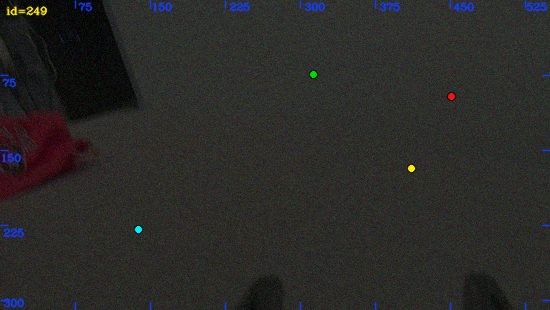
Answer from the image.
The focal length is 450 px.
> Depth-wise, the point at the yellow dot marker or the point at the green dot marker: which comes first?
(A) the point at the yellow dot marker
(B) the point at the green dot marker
(A)
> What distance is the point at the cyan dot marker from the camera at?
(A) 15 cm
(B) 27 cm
(B)
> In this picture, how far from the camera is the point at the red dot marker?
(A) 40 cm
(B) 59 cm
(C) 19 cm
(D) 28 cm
(B)
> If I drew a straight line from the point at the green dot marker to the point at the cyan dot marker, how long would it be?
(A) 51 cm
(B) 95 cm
(A)
